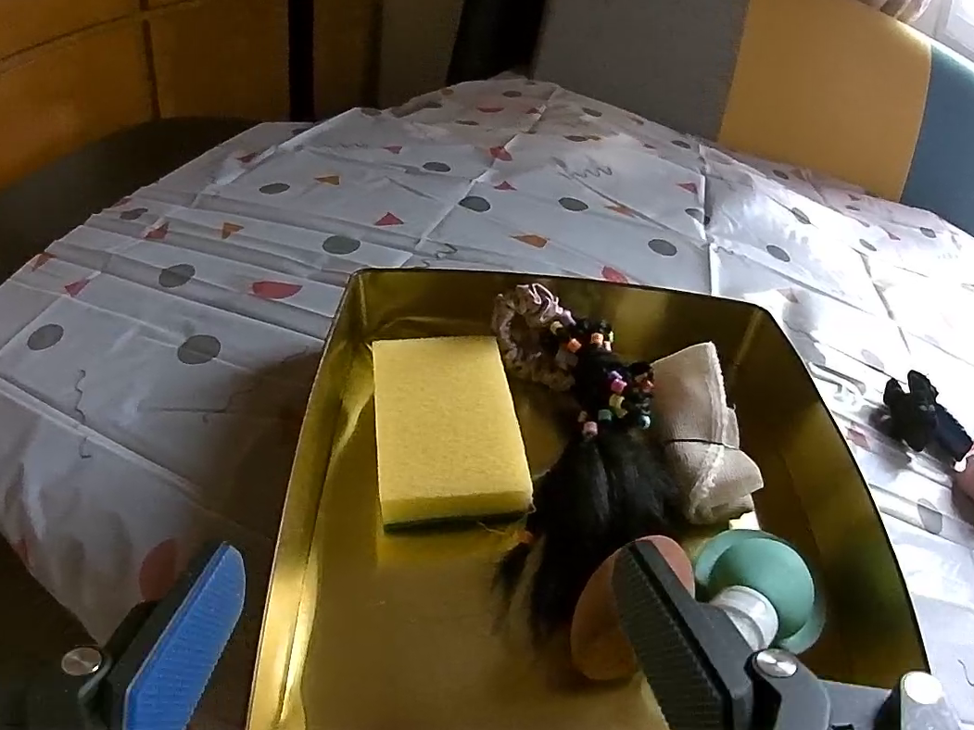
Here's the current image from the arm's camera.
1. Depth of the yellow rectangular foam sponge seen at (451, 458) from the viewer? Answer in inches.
About 10.3 in from the camera.
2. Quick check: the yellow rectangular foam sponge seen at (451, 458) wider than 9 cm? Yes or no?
No
